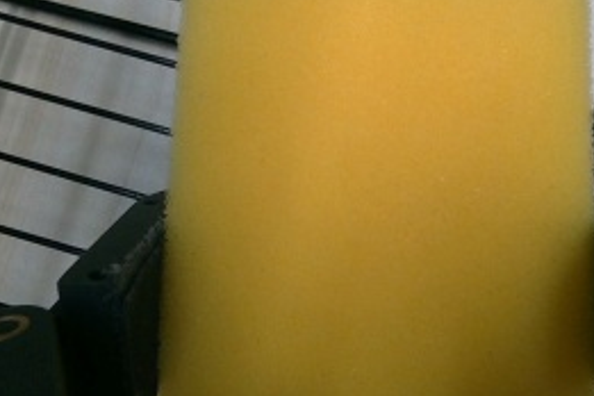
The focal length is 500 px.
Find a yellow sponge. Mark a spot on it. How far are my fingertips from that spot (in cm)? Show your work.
Where the fingertips would meet: pixel (367, 219), depth ≈ 11.4 cm
Yellow sponge: pixel (381, 303), depth ≈ 7.3 cm
Forward = object depth − fingertip depth = 7.3 − 11.4 = -4.1 cm
Right of the fingertips ≈ -0.1 cm
Down from the fingertips ≈ 1.0 cm
Distance = √(forward² + right² + down²) = √((-4.1)² + (-0.1)² + 1.0²) = 4.2 cm
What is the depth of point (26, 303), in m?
0.150
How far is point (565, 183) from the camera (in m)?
0.076
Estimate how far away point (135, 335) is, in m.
0.069
